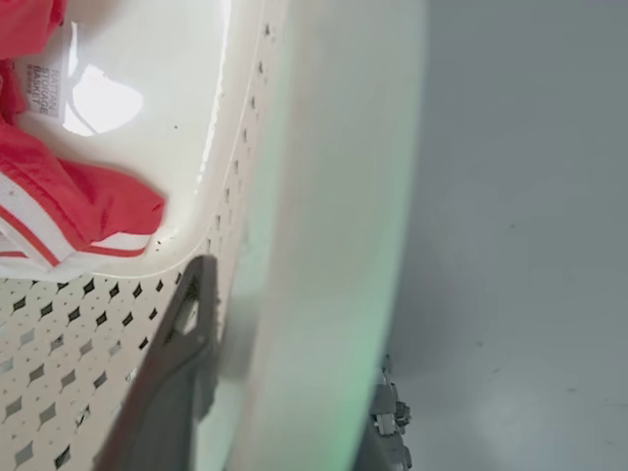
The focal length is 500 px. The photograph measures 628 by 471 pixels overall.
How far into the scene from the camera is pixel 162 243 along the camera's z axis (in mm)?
238

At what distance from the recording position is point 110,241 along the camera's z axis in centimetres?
22.6

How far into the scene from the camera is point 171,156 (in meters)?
0.227

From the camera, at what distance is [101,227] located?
21.7cm

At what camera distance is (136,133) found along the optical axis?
22.6 centimetres

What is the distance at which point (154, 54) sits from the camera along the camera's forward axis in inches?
8.41

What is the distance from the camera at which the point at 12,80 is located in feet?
0.678

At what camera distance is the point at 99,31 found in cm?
20.9
